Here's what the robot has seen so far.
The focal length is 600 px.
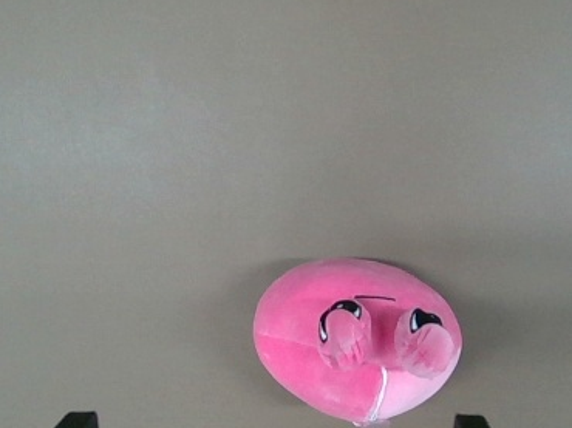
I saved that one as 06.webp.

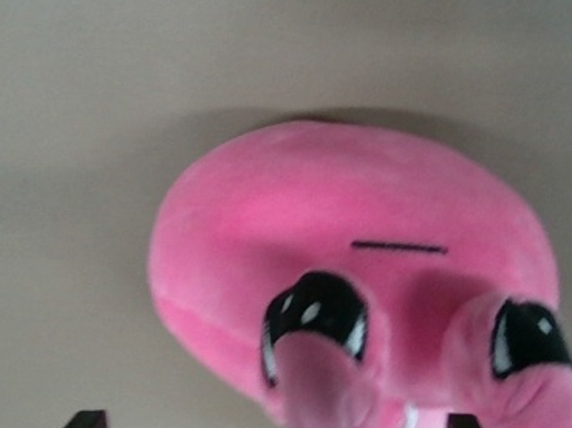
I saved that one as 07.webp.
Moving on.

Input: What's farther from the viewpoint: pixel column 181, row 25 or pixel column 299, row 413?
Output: Pixel column 181, row 25
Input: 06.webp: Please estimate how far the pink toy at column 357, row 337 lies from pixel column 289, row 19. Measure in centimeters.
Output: 34.1 cm
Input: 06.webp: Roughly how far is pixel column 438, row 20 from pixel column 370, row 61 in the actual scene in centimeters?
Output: 8.1 cm
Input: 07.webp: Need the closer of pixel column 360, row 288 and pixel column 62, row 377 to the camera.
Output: Pixel column 360, row 288
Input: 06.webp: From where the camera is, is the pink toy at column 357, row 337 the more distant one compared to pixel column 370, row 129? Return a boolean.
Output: False
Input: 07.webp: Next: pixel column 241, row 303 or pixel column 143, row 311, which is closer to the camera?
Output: Pixel column 241, row 303
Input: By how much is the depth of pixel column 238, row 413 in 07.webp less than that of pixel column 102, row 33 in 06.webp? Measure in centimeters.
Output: 20.5 cm
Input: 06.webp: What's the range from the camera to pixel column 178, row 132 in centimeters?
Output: 62.3 cm
